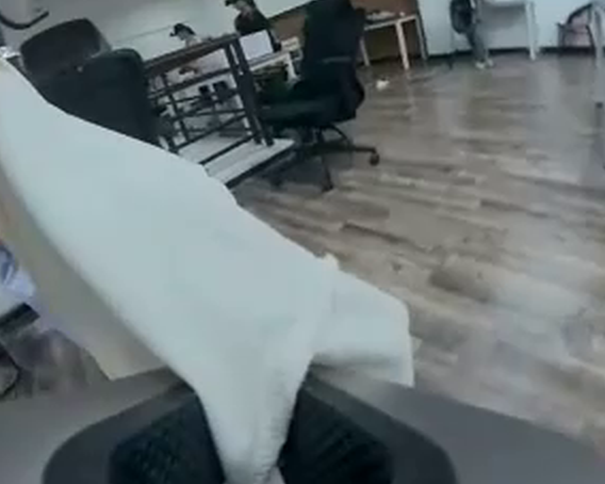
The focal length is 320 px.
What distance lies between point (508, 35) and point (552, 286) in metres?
4.311

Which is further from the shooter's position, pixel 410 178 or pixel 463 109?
pixel 463 109

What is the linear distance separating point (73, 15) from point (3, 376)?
21.676ft

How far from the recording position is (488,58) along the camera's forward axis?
3.609m

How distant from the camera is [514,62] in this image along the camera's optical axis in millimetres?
3238

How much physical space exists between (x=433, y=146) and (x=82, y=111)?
1.929m

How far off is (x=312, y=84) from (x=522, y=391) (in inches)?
78.50

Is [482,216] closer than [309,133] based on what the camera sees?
Yes

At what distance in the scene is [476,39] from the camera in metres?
3.224

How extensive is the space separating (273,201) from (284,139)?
3.027 ft

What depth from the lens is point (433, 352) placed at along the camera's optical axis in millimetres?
882

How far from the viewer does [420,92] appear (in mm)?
2997

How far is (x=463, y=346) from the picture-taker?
0.870m

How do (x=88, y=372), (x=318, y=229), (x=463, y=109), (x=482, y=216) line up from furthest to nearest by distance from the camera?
1. (x=463, y=109)
2. (x=318, y=229)
3. (x=482, y=216)
4. (x=88, y=372)

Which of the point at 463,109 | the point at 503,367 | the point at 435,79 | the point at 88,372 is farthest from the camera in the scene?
the point at 435,79

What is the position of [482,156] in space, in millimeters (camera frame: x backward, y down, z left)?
(-1679, -456, -1024)

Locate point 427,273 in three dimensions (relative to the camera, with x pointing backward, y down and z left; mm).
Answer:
(-1130, 117, -444)

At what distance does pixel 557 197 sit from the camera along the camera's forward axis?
4.067 ft

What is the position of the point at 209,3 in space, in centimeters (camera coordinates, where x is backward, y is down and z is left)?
(-511.7, -469.5, 172.6)

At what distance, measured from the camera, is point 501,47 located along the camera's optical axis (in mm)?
3643

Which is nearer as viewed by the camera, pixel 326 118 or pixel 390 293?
pixel 390 293

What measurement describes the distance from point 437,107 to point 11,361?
3301mm

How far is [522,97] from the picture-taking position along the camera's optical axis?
7.457 feet
